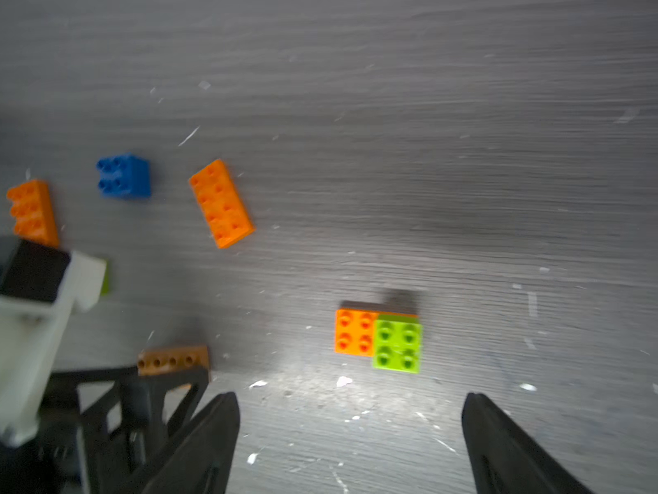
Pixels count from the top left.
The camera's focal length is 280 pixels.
[request] Reading the picture as a north-up map, is the blue brick at <124, 180> further south than the green square brick at <399, 330>?
[reply] No.
[request] Along the image's horizontal, which way should someone push the blue brick at <124, 180> to move it toward the green square brick at <399, 330>, left or right?
[reply] Right.
[request] For the green square brick at <399, 330> to have a larger x coordinate than the blue brick at <124, 180>, which way must the x-axis increase across the image: right or left?
[reply] Right.
